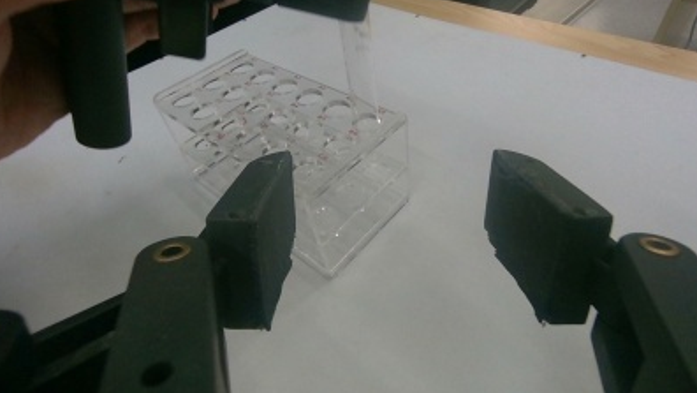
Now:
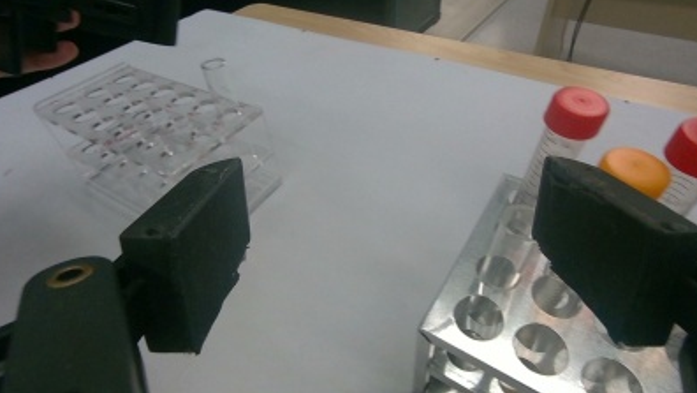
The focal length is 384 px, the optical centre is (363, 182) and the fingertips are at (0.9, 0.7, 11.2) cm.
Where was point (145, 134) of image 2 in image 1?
[268, 138]
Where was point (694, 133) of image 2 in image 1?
out of view
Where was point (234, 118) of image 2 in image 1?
[374, 127]
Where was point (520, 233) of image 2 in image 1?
out of view
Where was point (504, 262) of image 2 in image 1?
out of view
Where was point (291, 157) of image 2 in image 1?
[418, 169]
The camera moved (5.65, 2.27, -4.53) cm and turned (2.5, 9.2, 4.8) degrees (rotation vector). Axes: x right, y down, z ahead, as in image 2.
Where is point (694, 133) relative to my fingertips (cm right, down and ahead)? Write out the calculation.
In image 1: out of view, so can't triangulate
Depth: about 12.5 cm
Right of the camera = (x - centre x) * depth / focal length = (694 - 363) * 12.5 / 384 = 10.8 cm
Down from the camera = (y - centre y) * depth / focal length = (133 - 182) * 12.5 / 384 = -1.6 cm
Offset = (right, down, depth) - fingertips = (10.8, -1.6, 12.5) - (0.9, 0.7, 11.2) = (9.9, -2.3, 1.3) cm
Would the fingertips close on that exact spot? no
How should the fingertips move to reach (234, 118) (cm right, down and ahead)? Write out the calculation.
In image 1: (374, 127)
Lens distortion: small
Without the rotation = (374, 127) rotated by (-2.5, -9.2, -4.8) degrees = (308, 145)
Parallax in x = 308 - 234 = 74 px
Pixels from centre = 308 - 363 = -55 px
Depth = (focal length * move right - pixels from centre * move ahead) / parallax = (384 * 5.65 - (-55) * (-4.53)) / 74 = (2169.6 - 249.15) / 74 = 1920.45 / 74 = 26.0 cm
Right of the camera = (x - centre x) * depth / focal length = (234 - 363) * 26.0 / 384 = -8.7 cm
Down from the camera = (y - centre y) * depth / focal length = (118 - 182) * 26.0 / 384 = -4.3 cm
Offset = (right, down, depth) - fingertips = (-8.7, -4.3, 26.0) - (0.9, 0.7, 11.2) = (-9.6, -5.0, 14.8) cm
Would the fingertips close on that exact spot? no
